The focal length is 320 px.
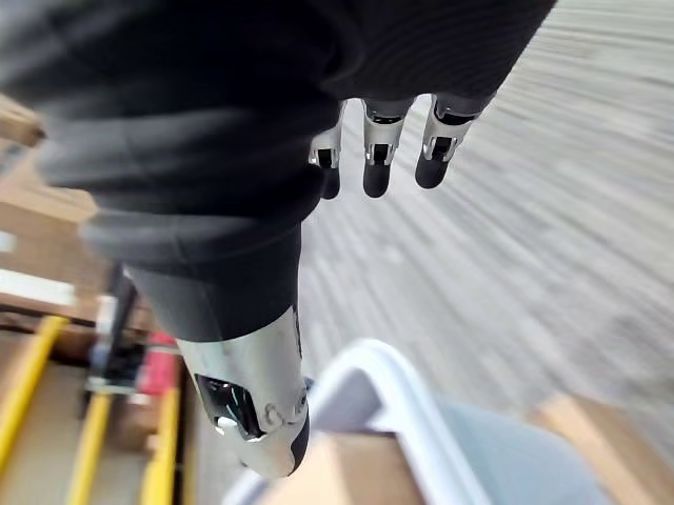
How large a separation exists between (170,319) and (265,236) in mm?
29

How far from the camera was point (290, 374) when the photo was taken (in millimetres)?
82

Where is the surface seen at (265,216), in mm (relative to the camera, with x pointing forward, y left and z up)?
(56, 11, 8)

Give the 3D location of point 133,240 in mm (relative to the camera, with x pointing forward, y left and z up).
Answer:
(52, 32, 4)

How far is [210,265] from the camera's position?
2.23 inches

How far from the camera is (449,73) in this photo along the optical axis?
0.070m

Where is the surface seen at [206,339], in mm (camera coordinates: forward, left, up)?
(68, 26, -16)

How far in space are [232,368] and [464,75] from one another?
85 millimetres

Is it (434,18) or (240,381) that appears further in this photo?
(240,381)

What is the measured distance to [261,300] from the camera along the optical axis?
67 millimetres

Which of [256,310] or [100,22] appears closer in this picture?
[100,22]

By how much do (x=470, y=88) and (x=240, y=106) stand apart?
0.062m

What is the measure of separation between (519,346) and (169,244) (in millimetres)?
754

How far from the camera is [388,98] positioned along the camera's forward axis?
0.247 ft

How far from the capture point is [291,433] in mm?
95

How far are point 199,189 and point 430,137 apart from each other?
0.412 ft

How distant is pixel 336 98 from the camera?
61 millimetres

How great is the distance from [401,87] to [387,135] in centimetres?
9.4

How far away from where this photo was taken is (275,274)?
2.60 inches

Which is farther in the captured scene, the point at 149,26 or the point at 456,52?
the point at 456,52

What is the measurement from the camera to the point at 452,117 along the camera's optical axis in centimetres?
12.3
